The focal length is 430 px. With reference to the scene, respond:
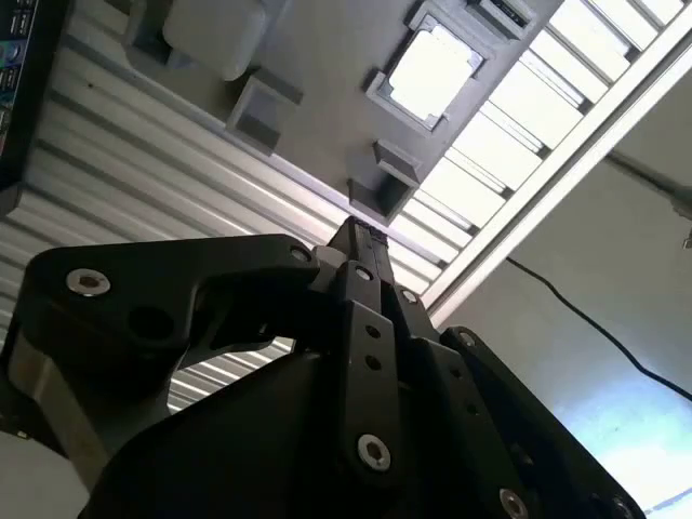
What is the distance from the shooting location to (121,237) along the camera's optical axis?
352 millimetres

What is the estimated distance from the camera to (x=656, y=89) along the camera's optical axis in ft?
0.970

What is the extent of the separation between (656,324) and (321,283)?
1.588 meters

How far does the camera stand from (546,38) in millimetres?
280

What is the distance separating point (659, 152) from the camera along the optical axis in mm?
607

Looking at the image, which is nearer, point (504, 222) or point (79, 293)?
point (79, 293)

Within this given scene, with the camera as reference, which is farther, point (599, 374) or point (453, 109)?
point (599, 374)

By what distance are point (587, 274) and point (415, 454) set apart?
1.292 metres

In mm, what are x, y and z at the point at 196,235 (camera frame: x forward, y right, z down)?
(354, -123, -20)

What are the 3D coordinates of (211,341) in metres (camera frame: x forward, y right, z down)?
(0.098, -0.031, 0.019)

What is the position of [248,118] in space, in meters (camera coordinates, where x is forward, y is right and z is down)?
(0.287, -0.065, -0.094)

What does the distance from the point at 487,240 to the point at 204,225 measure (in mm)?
234

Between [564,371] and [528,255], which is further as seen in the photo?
[564,371]

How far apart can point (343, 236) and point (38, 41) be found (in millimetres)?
247

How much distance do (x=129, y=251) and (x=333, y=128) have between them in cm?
24.0

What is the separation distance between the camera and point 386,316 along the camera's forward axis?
11.7 centimetres

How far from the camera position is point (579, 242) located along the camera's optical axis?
111.8 cm

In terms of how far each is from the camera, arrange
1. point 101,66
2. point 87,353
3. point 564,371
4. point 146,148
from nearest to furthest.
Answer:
point 87,353 < point 101,66 < point 146,148 < point 564,371

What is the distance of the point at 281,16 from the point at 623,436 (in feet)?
7.213

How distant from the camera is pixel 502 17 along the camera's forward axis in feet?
0.809

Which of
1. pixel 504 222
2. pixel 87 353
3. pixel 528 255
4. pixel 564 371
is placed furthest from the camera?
pixel 564 371

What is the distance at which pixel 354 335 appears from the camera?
87 mm

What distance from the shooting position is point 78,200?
0.334m
